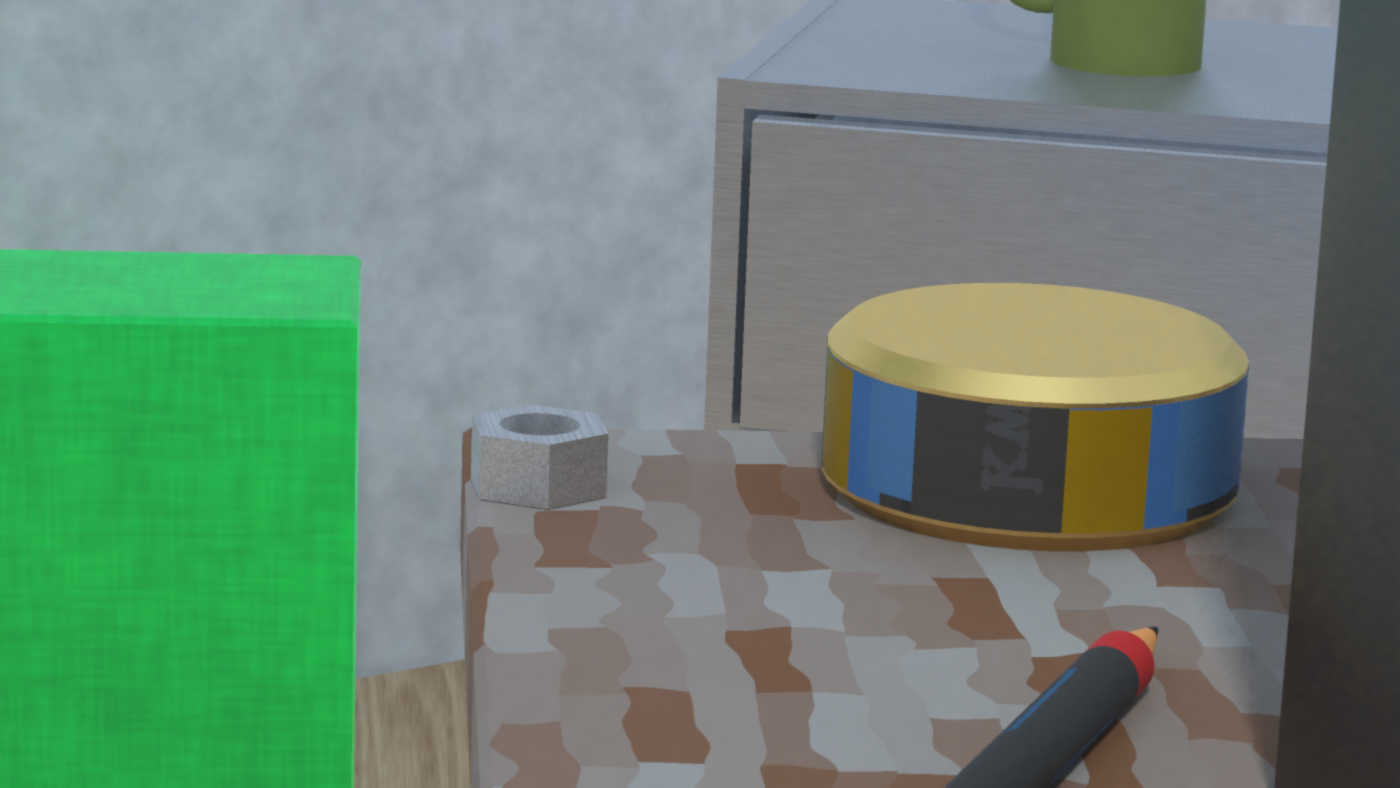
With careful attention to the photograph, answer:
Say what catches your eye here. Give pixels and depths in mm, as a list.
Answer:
- can [1034,416]: 699 mm

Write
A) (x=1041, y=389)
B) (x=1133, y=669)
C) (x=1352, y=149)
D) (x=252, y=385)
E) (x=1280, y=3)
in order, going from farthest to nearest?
(x=1280, y=3), (x=252, y=385), (x=1041, y=389), (x=1133, y=669), (x=1352, y=149)

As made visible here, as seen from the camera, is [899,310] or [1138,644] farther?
[899,310]

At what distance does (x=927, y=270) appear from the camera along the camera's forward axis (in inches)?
60.87

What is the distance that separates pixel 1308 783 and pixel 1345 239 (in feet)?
0.27

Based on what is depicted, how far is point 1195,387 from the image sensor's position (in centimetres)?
71.0

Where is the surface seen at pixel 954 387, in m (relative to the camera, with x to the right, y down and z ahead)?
(0.049, -0.001, 0.703)

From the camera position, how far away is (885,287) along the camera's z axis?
1552 mm

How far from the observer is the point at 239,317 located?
2248 mm

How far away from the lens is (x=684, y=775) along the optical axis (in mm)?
588

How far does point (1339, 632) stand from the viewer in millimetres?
532

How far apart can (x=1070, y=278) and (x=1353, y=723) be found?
1.02 meters

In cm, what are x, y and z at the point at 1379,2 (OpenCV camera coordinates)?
(9.6, -5.6, 51.9)

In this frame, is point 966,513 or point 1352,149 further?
point 966,513

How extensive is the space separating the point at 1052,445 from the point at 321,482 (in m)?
1.60

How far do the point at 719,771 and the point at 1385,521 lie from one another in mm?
135

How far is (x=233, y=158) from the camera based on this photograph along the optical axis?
2.88m

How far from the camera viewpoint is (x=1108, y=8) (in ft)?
5.23
